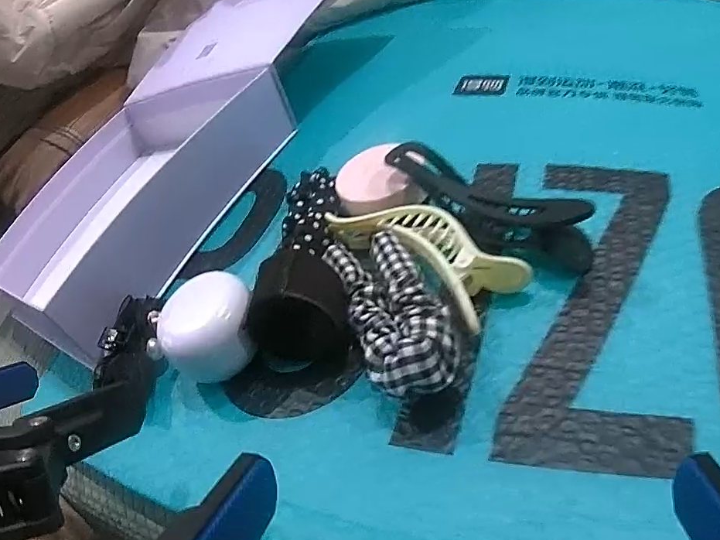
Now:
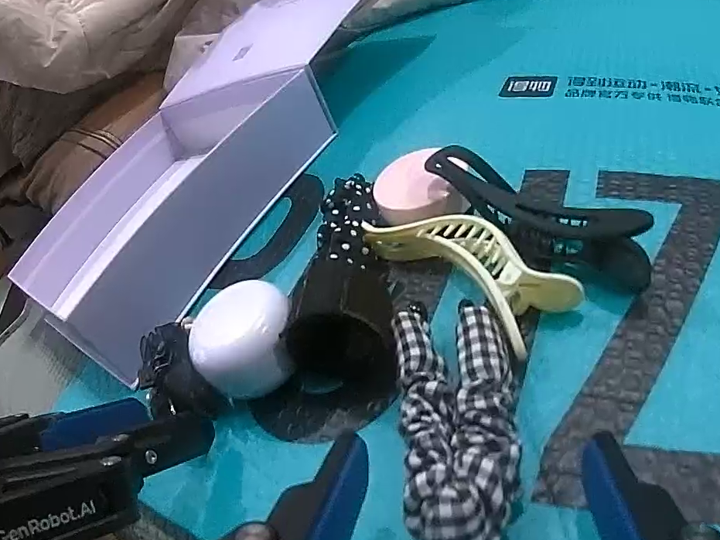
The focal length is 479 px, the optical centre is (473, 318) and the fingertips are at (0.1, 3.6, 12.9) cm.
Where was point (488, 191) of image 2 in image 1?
[443, 183]
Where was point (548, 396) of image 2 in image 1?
[501, 367]
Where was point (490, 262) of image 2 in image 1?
[446, 248]
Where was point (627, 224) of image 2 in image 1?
[570, 213]
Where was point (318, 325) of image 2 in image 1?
[279, 311]
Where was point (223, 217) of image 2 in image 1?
[188, 211]
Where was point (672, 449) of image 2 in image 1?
[615, 412]
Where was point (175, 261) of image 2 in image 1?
[144, 255]
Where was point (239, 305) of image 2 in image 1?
[202, 295]
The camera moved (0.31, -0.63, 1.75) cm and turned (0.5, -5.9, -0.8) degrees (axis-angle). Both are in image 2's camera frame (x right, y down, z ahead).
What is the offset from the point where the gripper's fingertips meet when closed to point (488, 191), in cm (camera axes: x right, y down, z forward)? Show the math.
Same point in image 1: (443, 183)
Lens distortion: small
Corrected for the turn = (443, 183) rotated by (-0.5, 5.9, 0.8) degrees = (494, 188)
Disparity in x = 494 - 488 = 6 px, too small to triangulate
Depth by eye ≈ 21.3 cm
Right of the camera ≈ 0.7 cm
Down from the camera ≈ -5.8 cm
From the fingertips = (right, down, depth) - fingertips = (0.7, -5.8, 21.3) - (0.1, 3.6, 12.9) = (0.6, -9.4, 8.4) cm
Between the fingers? no
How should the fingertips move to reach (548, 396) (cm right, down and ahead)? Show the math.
Same point in image 1: (501, 367)
Lens distortion: small
Corrected for the turn = (501, 367) rotated by (-0.5, 5.9, 0.8) degrees = (550, 373)
Disparity in y = 373 - 396 = -23 px
Pixels from centre = 373 - 318 = 55 px
Depth = (focal length · move down - pixels from centre · move ahead) / disparity = (479 · (-0.63) - 55 · 1.75) / (-23) = (-301.77 - 96.25) / (-23) = -398.02 / (-23) = 17.3 cm
Right of the camera = (x - centre x) · depth / focal length = (548 - 473) · 17.3 / 479 = 2.7 cm
Down from the camera = (y - centre y) · depth / focal length = (396 - 318) · 17.3 / 479 = 2.8 cm
From the fingertips = (right, down, depth) - fingertips = (2.7, 2.8, 17.3) - (0.1, 3.6, 12.9) = (2.6, -0.8, 4.4) cm
Between the fingers? no
